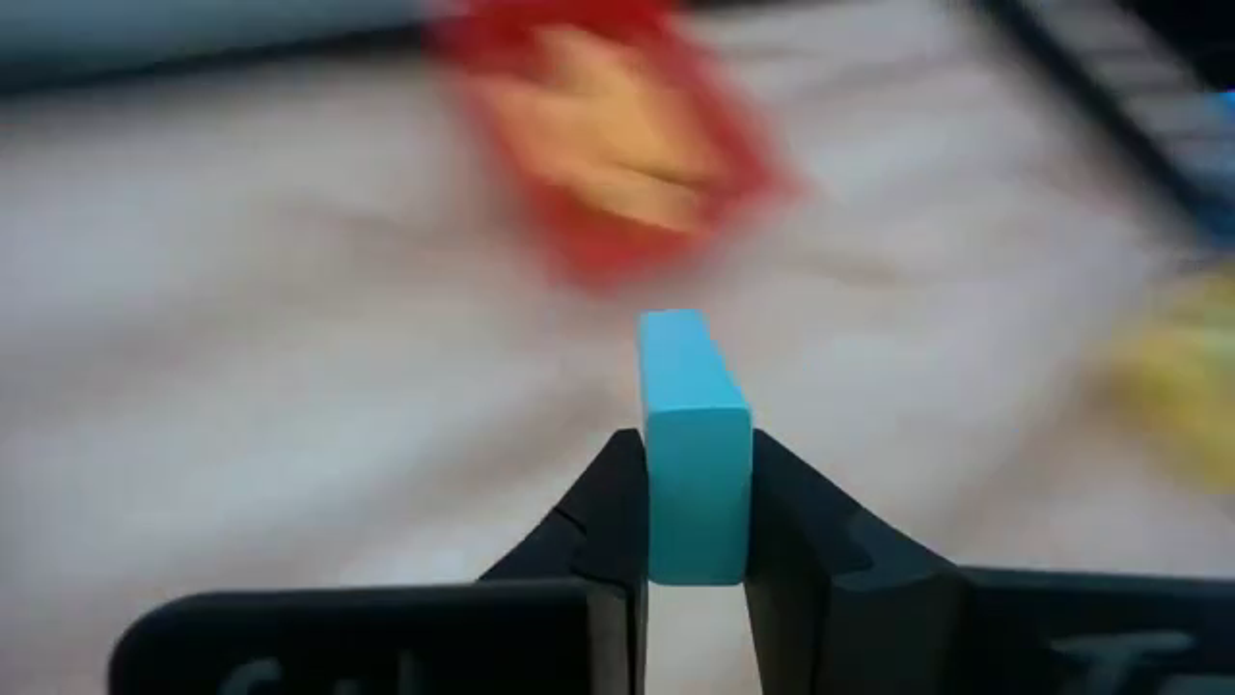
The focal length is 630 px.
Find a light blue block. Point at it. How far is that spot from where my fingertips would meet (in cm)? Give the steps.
Where the fingertips would meet: pixel (681, 464), depth ≈ 11.0 cm
Light blue block: pixel (697, 412), depth ≈ 8.6 cm
Ahead = object depth − fingertip depth = 8.6 − 11.0 = -2.4 cm
Right of the fingertips ≈ 0.0 cm
Down from the fingertips ≈ -1.1 cm
Distance = √(ahead² + right² + down²) = √((-2.4)² + 0.0² + (-1.1)²) = 2.6 cm
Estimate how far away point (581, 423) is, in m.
0.264
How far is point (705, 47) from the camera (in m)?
0.416
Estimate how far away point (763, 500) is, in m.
0.081
